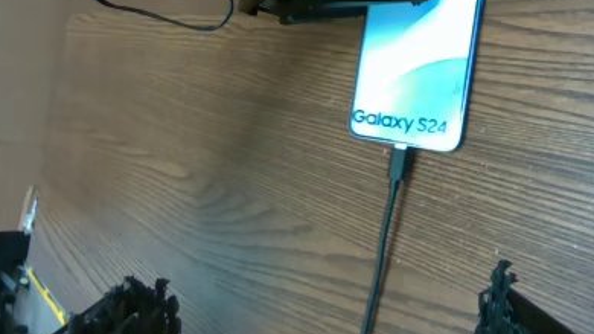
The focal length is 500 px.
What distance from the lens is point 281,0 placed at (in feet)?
0.891

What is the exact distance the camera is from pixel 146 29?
61.3cm

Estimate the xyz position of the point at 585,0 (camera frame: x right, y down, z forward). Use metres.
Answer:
(0.153, -0.088, 0.246)

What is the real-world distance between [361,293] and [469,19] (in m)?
0.196

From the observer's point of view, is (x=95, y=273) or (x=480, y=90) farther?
(x=95, y=273)

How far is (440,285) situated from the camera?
11.98 inches

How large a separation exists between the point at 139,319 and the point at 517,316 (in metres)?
0.061

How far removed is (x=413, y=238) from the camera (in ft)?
1.048

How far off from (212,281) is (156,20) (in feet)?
1.054

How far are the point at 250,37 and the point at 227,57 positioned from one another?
3.8cm

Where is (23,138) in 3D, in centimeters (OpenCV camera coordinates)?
(-44.9, -4.9, 83.7)

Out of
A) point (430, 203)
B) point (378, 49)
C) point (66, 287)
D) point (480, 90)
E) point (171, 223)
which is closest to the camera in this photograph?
point (480, 90)

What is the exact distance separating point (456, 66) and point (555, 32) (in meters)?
0.058

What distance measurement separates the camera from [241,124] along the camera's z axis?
45.9 cm

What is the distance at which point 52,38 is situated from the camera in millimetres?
831

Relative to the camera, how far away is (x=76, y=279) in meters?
0.713

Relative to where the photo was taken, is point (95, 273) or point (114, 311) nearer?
point (114, 311)

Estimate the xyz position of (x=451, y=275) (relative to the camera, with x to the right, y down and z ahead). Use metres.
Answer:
(0.094, 0.065, 0.299)

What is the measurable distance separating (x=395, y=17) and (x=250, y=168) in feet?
0.624

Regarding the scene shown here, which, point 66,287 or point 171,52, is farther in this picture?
point 66,287

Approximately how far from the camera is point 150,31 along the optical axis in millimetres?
606

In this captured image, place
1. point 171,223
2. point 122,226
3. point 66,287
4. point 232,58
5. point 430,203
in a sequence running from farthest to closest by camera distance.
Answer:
1. point 66,287
2. point 122,226
3. point 171,223
4. point 232,58
5. point 430,203

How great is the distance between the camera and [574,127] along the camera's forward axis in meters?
0.249
